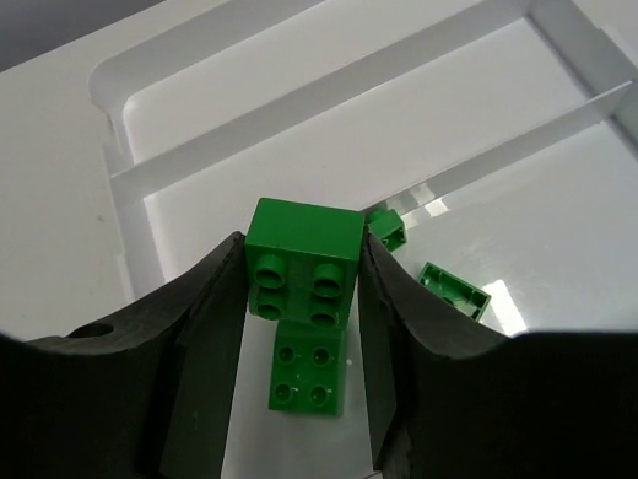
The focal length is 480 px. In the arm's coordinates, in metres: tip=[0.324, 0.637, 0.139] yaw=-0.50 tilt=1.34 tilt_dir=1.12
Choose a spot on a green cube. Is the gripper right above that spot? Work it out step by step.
Green cube: pixel (469, 300)
Where the gripper would land: (303, 244)
Error right in the image: about 0.057 m
Error up in the image: about -0.001 m
Image right, in the arm's axes = (cos(yaw), sin(yaw)) = (cos(-0.50), sin(-0.50)) = (0.878, -0.479)
Image up, in the arm's axes = (-sin(yaw), cos(yaw)) = (0.479, 0.878)
Move = error right * image right + error up * image up = 0.057 * (0.878, -0.479) + (-0.001) * (0.479, 0.878) = (0.050, -0.028) m
Target = tip + move = (0.324, 0.637) + (0.050, -0.028) = (0.374, 0.609) m
Distance to move = sqrt(0.050^2 + (-0.028)^2) = 0.057 m
Lined up (within 0.02 m)? 0.057 >= 0.02, so no
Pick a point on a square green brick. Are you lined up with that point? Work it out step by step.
Square green brick: pixel (303, 248)
Where the gripper would land: (303, 244)
Error right in the image: about 0.005 m
Error up in the image: about -0.007 m
Image right, in the arm's axes = (cos(yaw), sin(yaw)) = (cos(-0.50), sin(-0.50)) = (0.878, -0.479)
Image up, in the arm's axes = (-sin(yaw), cos(yaw)) = (0.479, 0.878)
Move = error right * image right + error up * image up = 0.005 * (0.878, -0.479) + (-0.007) * (0.479, 0.878) = (0.001, -0.009) m
Target = tip + move = (0.324, 0.637) + (0.001, -0.009) = (0.325, 0.628) m
Distance to move = sqrt(0.001^2 + (-0.009)^2) = 0.009 m
Lined up (within 0.02 m)? 0.009 < 0.02, so yes
